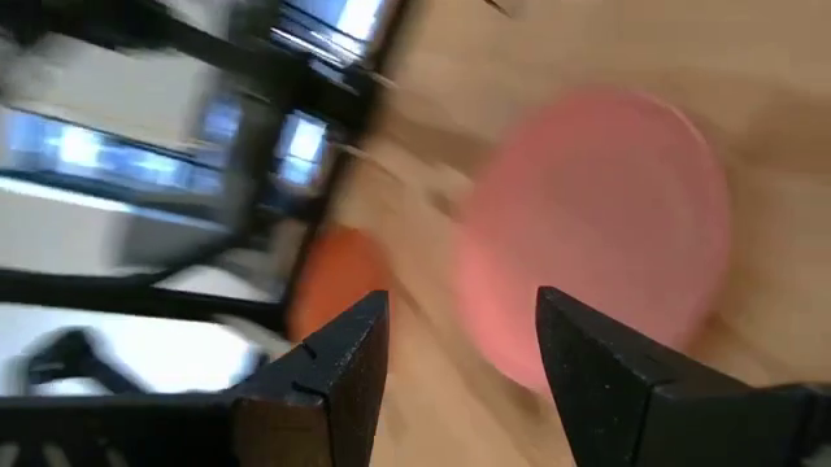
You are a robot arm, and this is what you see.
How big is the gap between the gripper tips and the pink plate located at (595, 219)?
0.205 m
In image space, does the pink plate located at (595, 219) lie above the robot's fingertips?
yes
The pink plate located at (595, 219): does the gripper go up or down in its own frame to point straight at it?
down
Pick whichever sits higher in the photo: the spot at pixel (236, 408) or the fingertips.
the fingertips
